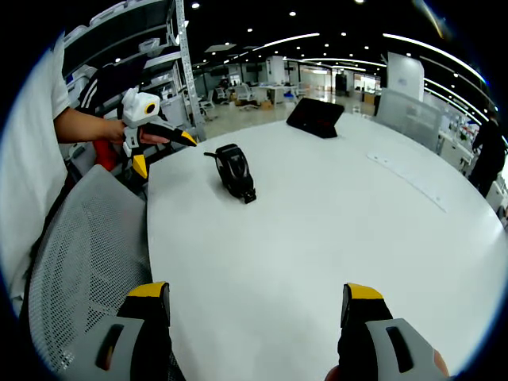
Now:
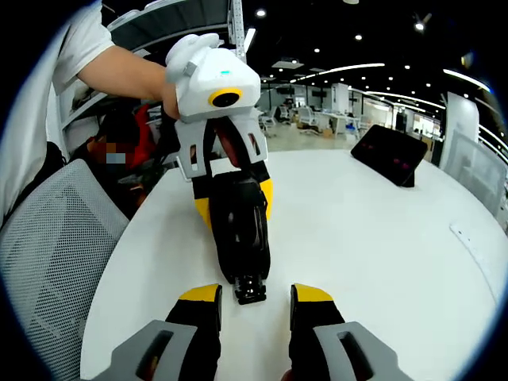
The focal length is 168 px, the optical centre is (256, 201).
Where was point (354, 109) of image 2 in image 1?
[291, 77]
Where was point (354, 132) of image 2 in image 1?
[293, 100]
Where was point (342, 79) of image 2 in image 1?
[276, 52]
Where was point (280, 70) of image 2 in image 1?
[213, 53]
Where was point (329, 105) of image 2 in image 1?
[264, 78]
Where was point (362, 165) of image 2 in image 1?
[296, 130]
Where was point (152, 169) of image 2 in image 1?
[120, 174]
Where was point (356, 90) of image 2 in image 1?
[292, 59]
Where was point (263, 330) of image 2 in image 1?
[262, 211]
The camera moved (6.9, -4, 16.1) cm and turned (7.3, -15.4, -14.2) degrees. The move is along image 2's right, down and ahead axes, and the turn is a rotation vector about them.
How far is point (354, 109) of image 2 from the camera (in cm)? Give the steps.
Same point in image 1: (291, 77)
Lens distortion: too large to triangulate
Depth by eye ~ 414.0 cm
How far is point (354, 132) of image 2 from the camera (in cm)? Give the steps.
Same point in image 1: (293, 100)
Lens distortion: too large to triangulate
Depth by eye ~ 347.3 cm
